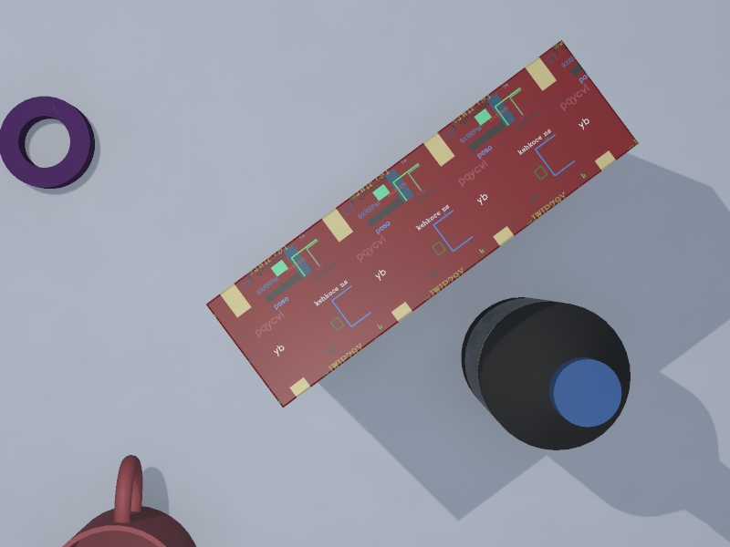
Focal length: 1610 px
Of the two, the mug at pixel <131, 519> and the box at pixel <422, 223>, the farther is the mug.
The depth of the bottle at pixel <547, 371> is 752 mm.
Measured from the camera, the spot at <478, 360> is 862 mm away.
In camera coordinates, the spot at <481, 343> has a depth of 877 mm.
